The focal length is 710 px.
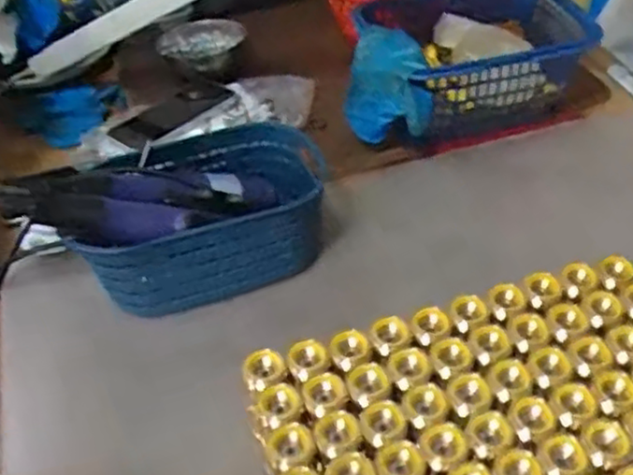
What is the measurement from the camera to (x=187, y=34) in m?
0.937

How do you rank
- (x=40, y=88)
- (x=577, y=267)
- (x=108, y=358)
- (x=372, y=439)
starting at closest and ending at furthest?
(x=372, y=439) < (x=577, y=267) < (x=108, y=358) < (x=40, y=88)

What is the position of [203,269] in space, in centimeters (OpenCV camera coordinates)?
(-9.7, 2.8, 61.3)

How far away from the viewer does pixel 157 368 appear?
711 millimetres

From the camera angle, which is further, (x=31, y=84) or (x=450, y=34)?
(x=31, y=84)

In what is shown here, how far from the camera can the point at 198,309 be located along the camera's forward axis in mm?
648

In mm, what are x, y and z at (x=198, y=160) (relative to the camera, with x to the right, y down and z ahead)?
(-114, -74, 689)

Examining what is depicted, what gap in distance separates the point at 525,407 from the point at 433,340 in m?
0.080

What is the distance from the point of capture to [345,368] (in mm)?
511

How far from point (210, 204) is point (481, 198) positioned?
326 millimetres

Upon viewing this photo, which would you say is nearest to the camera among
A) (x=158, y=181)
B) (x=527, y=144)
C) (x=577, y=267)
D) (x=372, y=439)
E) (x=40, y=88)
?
(x=372, y=439)

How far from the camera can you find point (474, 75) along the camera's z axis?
0.725 metres

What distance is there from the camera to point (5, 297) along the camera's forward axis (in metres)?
0.687

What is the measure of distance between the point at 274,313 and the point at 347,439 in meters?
0.216

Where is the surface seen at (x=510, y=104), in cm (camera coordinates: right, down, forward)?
(21.1, -14.5, 77.2)

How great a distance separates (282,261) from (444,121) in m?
0.252

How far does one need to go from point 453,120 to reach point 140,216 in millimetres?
351

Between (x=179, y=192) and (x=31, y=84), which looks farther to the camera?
(x=31, y=84)

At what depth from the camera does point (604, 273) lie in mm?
560

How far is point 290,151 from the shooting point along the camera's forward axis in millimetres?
721

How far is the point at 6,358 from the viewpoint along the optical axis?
0.722 meters

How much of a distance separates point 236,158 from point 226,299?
0.469 ft

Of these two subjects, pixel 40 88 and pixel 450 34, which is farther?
pixel 40 88
